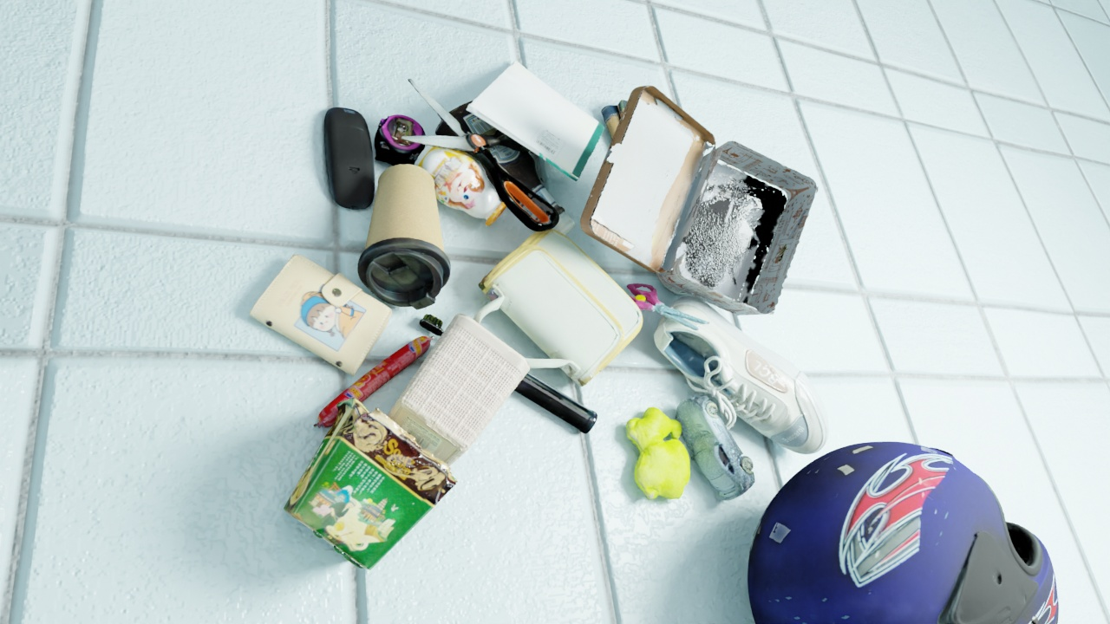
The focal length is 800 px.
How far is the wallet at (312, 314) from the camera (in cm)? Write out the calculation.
Opposite edges: (270, 283), (374, 344)
Physical span across the line of sight ≈ 11.9 cm
Span in pixels = sqrt((374 - 270)^2 + (344 - 283)^2) = 121 px
Distance = focal length * physical span / span in pixels = 800 * 11.9 / 121 = 78.7 cm
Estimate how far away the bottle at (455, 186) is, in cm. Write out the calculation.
Opposite edges: (438, 147), (487, 225)
Physical span across the line of sight ≈ 10.4 cm
Span in pixels = sqrt((487 - 438)^2 + (225 - 147)^2) = 92 px
Distance = focal length * physical span / span in pixels = 800 * 10.4 / 92 = 90.4 cm
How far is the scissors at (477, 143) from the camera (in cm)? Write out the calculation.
Opposite edges: (408, 80), (558, 224)
Physical span across the line of sight ≈ 23.3 cm
Span in pixels = sqrt((558 - 408)^2 + (224 - 80)^2) = 208 px
Distance = focal length * physical span / span in pixels = 800 * 23.3 / 208 = 89.6 cm
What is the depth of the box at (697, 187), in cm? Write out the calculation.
Opposite edges: (603, 111), (803, 229)
Physical span across the line of sight ≈ 26.6 cm
Span in pixels = sqrt((803 - 603)^2 + (229 - 111)^2) = 232 px
Distance = focal length * physical span / span in pixels = 800 * 26.6 / 232 = 91.7 cm
